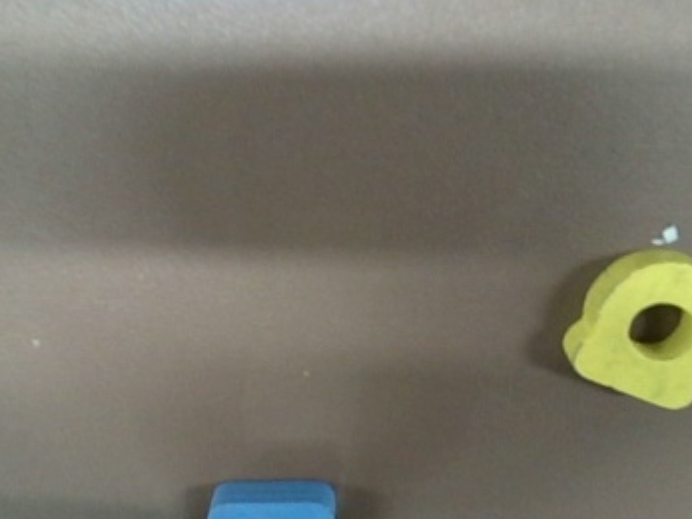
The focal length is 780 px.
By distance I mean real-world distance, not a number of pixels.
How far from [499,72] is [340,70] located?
0.025 metres

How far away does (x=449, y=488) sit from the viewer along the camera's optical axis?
0.483 feet

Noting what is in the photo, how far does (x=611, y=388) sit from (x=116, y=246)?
0.301 feet

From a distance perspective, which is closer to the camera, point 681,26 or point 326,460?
point 681,26

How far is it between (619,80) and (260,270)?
0.065 metres

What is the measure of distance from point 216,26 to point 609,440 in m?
0.102

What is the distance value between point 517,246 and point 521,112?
0.022m

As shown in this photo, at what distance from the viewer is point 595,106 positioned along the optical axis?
12.6 centimetres

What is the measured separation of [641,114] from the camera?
126 mm

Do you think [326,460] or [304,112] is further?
[326,460]

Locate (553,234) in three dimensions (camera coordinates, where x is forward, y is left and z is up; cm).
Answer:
(13.2, -3.5, 0.4)

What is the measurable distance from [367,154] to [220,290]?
0.112 ft

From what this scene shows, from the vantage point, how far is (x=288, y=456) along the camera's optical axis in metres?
0.144

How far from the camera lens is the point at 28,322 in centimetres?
13.3

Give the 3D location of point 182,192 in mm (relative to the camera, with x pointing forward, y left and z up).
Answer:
(127, 27, 11)

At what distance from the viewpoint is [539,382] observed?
0.141m

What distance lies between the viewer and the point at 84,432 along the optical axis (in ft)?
0.461

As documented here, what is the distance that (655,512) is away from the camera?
0.151 m

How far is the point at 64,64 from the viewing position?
0.394ft

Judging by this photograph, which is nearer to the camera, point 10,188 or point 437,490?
point 10,188

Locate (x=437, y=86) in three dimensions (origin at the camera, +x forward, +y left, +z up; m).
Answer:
(0.124, -0.014, 0.027)
